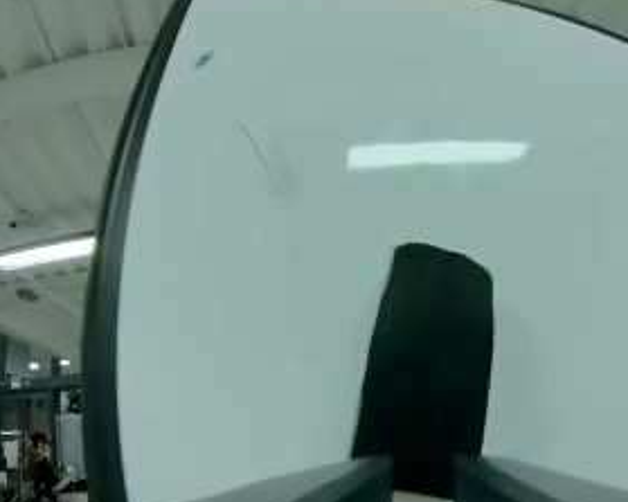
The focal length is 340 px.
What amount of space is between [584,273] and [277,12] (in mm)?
330

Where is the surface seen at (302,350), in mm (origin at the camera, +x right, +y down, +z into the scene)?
(-6, 44, 152)

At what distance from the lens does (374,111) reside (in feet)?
0.741

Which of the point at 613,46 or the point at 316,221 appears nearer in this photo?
the point at 316,221

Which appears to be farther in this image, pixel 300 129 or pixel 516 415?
pixel 300 129

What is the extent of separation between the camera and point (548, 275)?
0.164m

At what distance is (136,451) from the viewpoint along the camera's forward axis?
0.134 meters

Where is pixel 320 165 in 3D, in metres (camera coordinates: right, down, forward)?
(0.003, -0.050, 0.202)

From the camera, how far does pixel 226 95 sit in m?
0.234

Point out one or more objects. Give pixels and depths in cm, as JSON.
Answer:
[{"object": "eraser", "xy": [431, 363], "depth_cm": 13.0}]

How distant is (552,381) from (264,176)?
19.3cm

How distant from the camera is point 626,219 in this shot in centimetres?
18.5

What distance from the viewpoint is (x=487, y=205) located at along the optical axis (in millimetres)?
188

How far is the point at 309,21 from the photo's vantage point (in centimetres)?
28.4

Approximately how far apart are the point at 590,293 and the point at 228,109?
0.259 metres

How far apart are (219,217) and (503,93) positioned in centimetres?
23.9

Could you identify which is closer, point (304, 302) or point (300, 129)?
point (304, 302)

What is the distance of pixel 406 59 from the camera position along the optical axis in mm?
260
